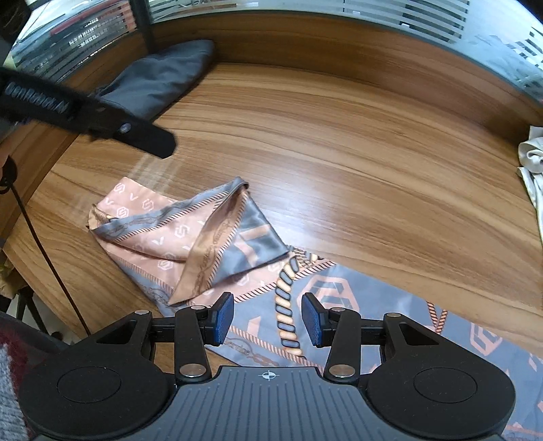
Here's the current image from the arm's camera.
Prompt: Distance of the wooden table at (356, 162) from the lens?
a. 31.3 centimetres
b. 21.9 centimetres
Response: a. 31.3 centimetres

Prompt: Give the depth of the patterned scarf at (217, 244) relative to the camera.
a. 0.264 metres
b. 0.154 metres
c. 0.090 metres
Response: a. 0.264 metres

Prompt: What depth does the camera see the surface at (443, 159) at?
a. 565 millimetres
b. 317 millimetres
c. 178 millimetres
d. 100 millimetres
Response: b. 317 millimetres

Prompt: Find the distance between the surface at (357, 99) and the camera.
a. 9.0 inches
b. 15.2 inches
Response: b. 15.2 inches

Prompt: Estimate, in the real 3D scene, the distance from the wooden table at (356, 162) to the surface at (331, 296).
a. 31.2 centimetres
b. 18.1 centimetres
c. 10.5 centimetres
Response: b. 18.1 centimetres

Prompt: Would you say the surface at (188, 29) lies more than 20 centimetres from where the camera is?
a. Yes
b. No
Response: a. Yes

